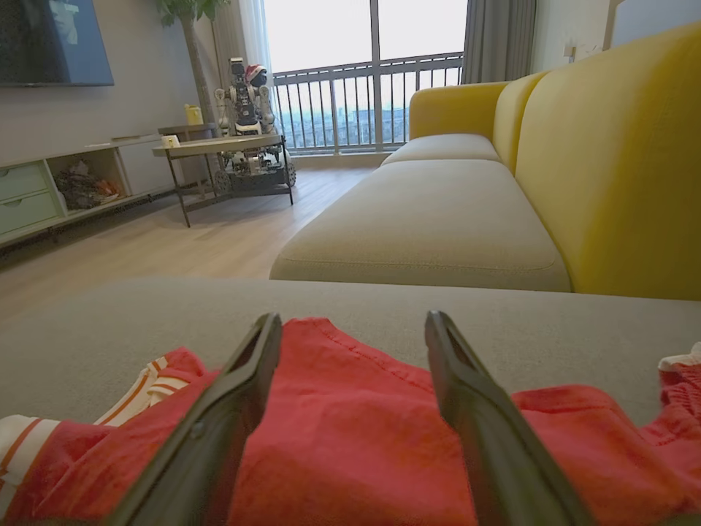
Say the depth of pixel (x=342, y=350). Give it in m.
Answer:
I'd say 0.31 metres.
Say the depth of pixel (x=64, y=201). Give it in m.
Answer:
I'd say 2.20 metres.
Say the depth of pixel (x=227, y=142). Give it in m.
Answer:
I'd say 2.16 metres.
